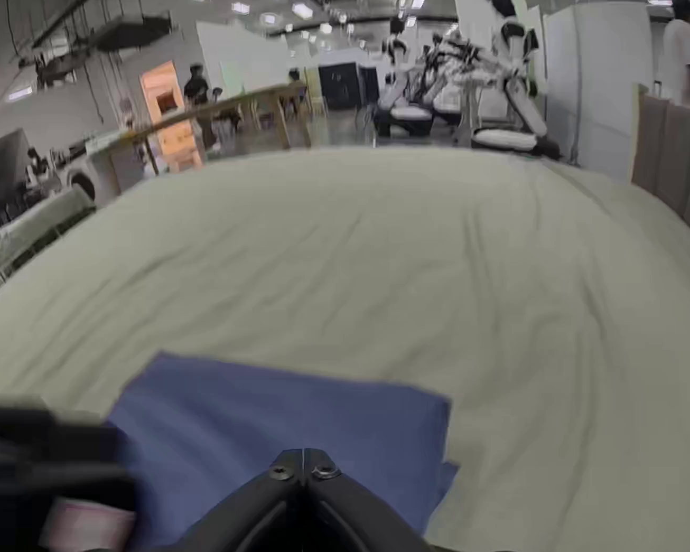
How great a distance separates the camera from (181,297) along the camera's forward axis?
326 mm

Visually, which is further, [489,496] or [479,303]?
[479,303]

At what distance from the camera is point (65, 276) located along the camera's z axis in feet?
1.468

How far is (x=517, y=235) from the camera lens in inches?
15.51

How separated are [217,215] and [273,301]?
13.05 inches

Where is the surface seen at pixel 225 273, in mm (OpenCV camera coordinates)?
(-151, -6, 361)

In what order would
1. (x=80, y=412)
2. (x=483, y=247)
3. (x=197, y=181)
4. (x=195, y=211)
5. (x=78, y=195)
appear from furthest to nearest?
(x=78, y=195)
(x=197, y=181)
(x=195, y=211)
(x=483, y=247)
(x=80, y=412)

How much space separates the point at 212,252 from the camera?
41.6 cm

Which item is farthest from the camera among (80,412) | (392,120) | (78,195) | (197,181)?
(392,120)

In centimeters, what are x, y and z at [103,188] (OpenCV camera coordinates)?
(-204.0, -87.3, 198.7)

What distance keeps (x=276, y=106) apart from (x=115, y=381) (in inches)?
71.79

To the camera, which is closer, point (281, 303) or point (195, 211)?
point (281, 303)

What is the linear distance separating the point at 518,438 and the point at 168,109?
8.185 metres

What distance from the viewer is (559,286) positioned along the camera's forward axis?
0.974 feet

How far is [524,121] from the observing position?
6.403ft

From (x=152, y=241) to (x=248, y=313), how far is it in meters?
0.352

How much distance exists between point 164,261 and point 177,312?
158 mm

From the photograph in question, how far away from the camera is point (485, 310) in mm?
273

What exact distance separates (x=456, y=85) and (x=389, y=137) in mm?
1429

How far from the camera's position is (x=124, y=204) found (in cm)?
87.4

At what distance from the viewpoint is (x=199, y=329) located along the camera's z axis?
10.88 inches

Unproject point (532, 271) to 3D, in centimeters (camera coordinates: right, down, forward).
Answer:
(22.7, -1.3, 32.3)

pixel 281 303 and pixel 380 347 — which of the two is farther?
pixel 281 303
